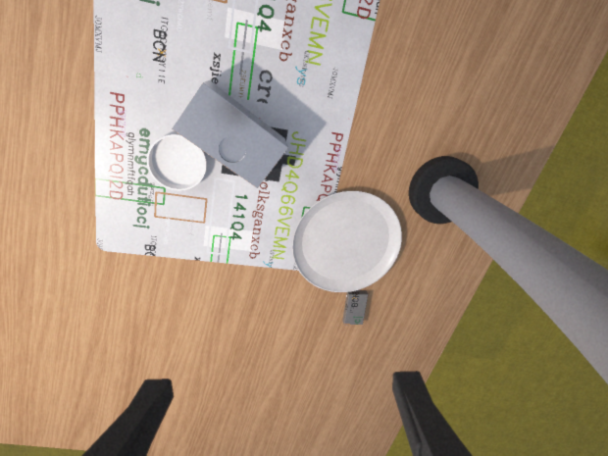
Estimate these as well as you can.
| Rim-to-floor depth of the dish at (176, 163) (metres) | 0.01 |
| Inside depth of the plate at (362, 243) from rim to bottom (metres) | 0.01 |
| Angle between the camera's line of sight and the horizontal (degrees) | 65 |
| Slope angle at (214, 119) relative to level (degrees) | 0 |
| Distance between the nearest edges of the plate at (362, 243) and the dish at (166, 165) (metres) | 0.13 |
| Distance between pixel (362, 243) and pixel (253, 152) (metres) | 0.21 |
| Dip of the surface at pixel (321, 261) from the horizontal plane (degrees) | 0 |
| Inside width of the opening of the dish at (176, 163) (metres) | 0.06 |
